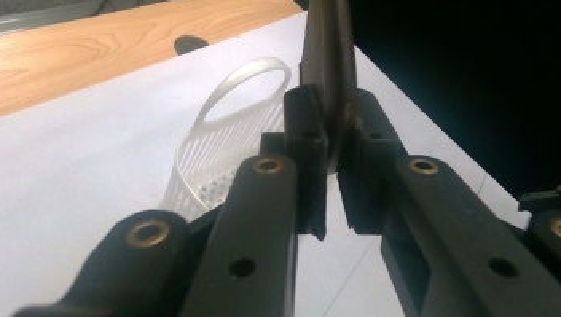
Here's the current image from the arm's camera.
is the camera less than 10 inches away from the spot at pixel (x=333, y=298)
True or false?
false
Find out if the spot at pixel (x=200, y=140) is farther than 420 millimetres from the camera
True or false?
false
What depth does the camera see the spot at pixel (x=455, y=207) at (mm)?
Somewhere near 64 millimetres.
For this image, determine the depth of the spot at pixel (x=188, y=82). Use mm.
Depth: 379 millimetres.
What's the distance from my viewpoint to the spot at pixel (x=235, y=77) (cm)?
Estimated at 21.8 centimetres.
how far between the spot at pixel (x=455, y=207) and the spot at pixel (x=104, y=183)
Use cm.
Around 28.7 centimetres, point to point.
